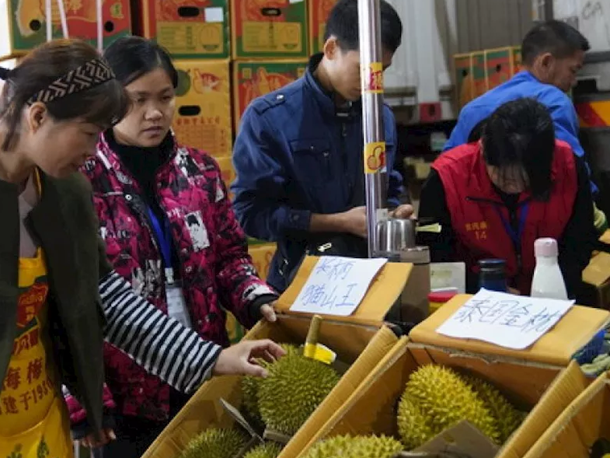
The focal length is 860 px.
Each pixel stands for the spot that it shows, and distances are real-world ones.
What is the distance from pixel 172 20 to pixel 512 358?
2.62 meters

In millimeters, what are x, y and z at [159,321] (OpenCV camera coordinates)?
(-281, 178, 1665)

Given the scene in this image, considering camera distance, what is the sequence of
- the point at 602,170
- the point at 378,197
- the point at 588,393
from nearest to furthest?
the point at 588,393
the point at 378,197
the point at 602,170

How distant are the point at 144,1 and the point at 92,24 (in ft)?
0.77

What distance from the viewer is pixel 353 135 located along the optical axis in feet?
7.89

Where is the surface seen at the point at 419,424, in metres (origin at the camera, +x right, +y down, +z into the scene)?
(0.17, 0.28, 1.28)

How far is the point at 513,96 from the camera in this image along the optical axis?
353 centimetres

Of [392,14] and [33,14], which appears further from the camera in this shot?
[33,14]

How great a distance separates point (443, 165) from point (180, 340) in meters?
1.06

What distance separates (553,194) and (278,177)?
75cm

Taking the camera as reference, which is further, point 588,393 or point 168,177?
point 168,177

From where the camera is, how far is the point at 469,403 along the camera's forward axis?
4.14 feet

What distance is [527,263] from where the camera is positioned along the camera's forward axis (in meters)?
2.38

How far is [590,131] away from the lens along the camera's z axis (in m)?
4.30

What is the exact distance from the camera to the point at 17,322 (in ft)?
4.80

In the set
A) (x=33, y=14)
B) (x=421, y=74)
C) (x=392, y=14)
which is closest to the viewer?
(x=392, y=14)

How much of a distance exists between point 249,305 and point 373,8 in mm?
669

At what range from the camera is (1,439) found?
1.46 m

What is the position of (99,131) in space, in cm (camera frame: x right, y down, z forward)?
(-35, -17, 145)

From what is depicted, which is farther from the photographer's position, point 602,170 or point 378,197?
point 602,170

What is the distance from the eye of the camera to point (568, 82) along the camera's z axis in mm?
3752

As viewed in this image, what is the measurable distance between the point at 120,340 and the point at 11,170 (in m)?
0.40

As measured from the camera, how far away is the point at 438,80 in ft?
18.8
